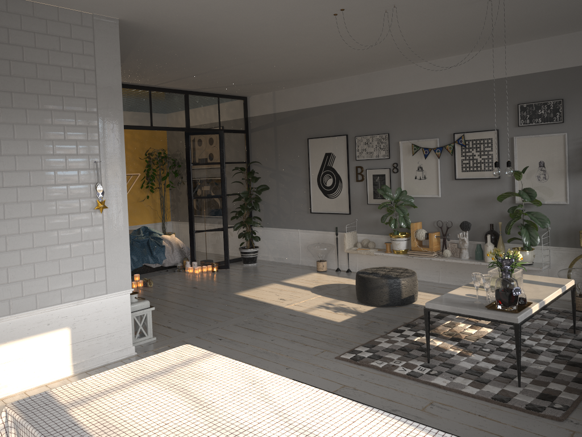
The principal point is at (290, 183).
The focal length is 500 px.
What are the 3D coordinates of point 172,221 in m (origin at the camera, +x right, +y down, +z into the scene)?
(-2.62, 0.83, 11.12)

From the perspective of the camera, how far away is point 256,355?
14.4 feet

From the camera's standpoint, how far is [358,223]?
772cm

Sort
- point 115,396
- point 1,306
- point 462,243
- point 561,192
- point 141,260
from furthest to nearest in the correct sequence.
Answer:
point 141,260 → point 462,243 → point 561,192 → point 1,306 → point 115,396

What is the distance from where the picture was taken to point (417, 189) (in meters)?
6.97

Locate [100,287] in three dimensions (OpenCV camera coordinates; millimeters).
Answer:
(-1624, 883, 4295)

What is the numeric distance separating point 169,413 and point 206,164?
6.79 m

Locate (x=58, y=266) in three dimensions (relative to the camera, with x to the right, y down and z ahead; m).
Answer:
(-1.87, 0.66, 4.04)

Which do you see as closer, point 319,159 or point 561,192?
point 561,192

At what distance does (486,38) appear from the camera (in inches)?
224

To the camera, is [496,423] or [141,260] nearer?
[496,423]

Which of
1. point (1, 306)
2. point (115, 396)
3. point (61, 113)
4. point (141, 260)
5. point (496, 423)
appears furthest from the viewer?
point (141, 260)

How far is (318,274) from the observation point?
7.69 meters

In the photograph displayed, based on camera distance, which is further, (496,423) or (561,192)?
(561,192)

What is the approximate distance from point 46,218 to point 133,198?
6.67m

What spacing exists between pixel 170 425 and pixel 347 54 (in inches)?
207

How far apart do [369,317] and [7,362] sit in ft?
11.1

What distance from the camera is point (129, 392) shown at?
1.89 metres

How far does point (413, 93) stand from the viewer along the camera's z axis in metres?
6.97

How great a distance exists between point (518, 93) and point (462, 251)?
2045 mm

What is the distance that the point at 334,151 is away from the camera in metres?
7.93

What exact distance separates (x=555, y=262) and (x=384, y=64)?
328 centimetres

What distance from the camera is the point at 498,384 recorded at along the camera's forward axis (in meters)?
3.56
